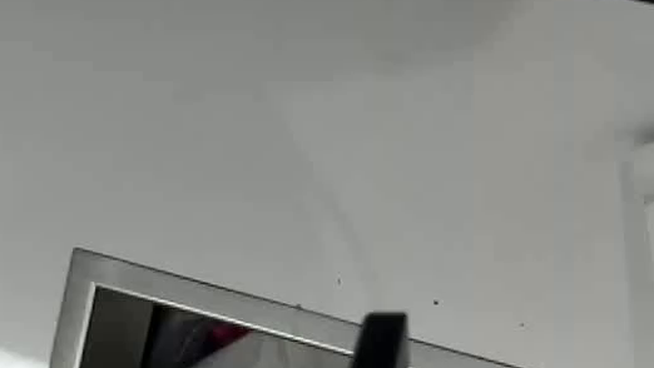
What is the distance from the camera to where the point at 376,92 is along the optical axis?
509mm

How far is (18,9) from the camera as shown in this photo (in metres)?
0.575

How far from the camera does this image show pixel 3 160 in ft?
1.906

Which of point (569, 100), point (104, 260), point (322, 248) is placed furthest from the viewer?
point (104, 260)

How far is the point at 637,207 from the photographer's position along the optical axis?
0.465 meters

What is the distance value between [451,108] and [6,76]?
0.864ft

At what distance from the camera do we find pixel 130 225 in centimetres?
55.5

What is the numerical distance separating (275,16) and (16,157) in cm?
17.7

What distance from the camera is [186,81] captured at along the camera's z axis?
544 mm

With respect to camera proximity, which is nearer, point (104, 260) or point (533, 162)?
point (533, 162)

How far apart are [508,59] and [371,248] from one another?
12.7 cm

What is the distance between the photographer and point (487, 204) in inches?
19.30

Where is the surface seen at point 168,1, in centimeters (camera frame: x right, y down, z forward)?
(-8.6, -10.1, 54.6)

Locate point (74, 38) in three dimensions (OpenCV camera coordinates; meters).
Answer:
(-0.141, -0.082, 0.565)

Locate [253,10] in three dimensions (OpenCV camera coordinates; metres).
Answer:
(-0.038, -0.095, 0.531)

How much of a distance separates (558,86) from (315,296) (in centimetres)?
17.7

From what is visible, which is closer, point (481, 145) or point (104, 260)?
point (481, 145)

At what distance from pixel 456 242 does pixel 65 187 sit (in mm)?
233

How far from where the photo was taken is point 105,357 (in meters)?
0.578

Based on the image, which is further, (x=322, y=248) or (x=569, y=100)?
(x=322, y=248)

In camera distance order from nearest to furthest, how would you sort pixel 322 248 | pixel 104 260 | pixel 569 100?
pixel 569 100, pixel 322 248, pixel 104 260

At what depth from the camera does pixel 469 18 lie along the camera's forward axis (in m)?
0.494

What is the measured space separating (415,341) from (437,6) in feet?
0.598
